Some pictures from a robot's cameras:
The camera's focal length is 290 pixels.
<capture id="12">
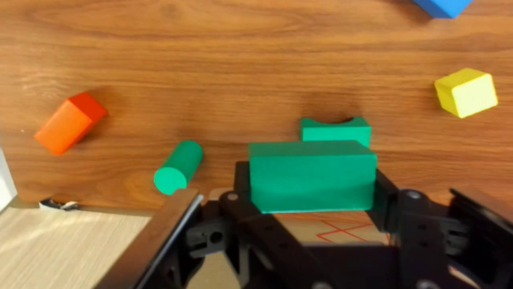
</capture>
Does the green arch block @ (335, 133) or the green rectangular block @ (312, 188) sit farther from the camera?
The green arch block.
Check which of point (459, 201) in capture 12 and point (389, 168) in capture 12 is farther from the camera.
Point (389, 168) in capture 12.
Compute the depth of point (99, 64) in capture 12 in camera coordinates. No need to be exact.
30 cm.
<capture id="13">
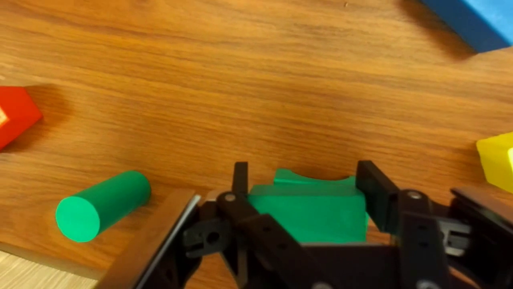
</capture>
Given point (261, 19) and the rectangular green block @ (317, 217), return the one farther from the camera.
Point (261, 19).
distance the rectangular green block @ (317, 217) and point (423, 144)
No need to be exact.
11 cm.
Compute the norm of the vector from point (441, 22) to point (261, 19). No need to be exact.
12 cm.
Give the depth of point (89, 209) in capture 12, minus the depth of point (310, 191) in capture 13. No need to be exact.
22 cm.
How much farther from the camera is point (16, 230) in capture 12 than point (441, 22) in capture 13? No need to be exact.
16 cm.
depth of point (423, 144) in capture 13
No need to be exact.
20 cm.
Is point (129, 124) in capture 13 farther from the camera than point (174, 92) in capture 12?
No.
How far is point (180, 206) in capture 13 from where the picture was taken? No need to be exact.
11 cm.
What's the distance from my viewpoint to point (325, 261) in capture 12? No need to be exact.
9 cm.
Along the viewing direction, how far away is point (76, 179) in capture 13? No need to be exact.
26 cm.
